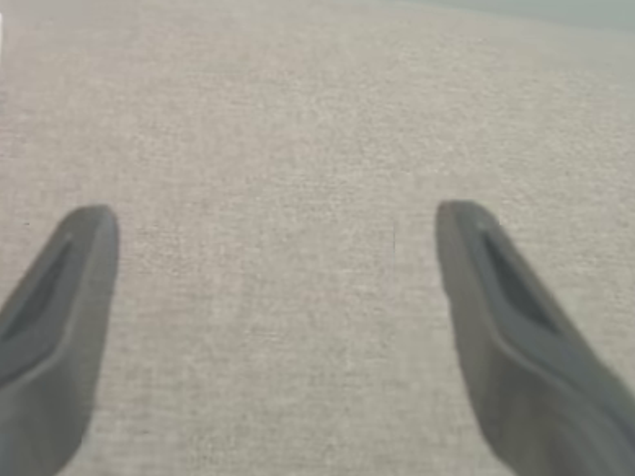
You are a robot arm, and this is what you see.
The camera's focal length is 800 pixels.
| the surface at <601, 317> depth from viewpoint | 28.5 cm |
| lens-to-surface at <531, 387> distance | 7.9 cm |
| lens-to-surface at <521, 141> distance | 36.4 cm |
| which farther the surface at <226, 106> or the surface at <353, 240> | the surface at <226, 106> |
